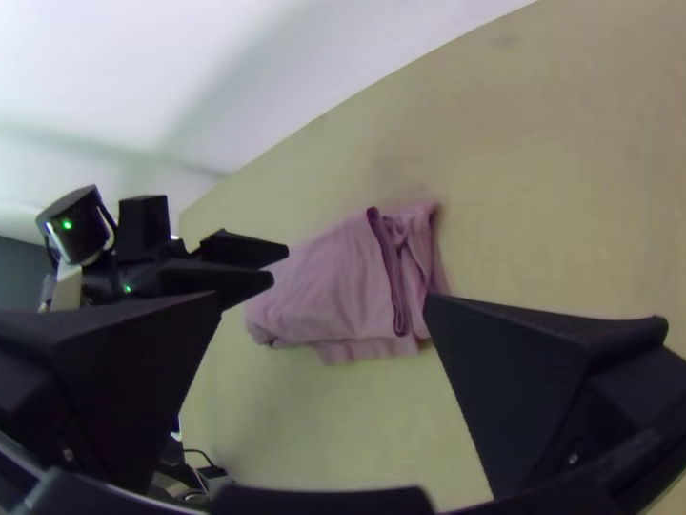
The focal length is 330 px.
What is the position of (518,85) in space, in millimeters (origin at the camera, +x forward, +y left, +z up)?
(267, -185, 169)

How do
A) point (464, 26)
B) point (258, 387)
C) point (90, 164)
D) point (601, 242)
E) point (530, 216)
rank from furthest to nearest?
point (90, 164) > point (258, 387) > point (464, 26) > point (530, 216) > point (601, 242)

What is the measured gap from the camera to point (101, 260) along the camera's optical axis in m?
0.24

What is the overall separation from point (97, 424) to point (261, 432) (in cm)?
53.1

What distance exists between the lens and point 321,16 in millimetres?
366

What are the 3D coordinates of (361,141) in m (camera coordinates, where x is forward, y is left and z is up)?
(0.414, -0.026, 0.152)

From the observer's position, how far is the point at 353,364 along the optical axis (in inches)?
15.11

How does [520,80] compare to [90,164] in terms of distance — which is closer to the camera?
[520,80]

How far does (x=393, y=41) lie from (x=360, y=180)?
0.784ft

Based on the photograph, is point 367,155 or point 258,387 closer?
point 367,155

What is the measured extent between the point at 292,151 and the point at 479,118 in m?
0.32

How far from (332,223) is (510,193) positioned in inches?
9.22

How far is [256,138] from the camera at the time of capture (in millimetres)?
665

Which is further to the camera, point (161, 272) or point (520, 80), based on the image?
point (520, 80)

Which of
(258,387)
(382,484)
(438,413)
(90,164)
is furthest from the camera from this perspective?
(90,164)

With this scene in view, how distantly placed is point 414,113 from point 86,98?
0.59 m

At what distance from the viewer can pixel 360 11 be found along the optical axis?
362 mm

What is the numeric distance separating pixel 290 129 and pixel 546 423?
681mm

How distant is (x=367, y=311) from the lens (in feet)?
1.17

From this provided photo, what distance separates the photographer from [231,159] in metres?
0.74

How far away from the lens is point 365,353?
1.222 ft

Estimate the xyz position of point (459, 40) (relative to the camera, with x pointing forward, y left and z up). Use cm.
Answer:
(31.4, -14.7, 25.6)

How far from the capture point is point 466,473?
0.27 m
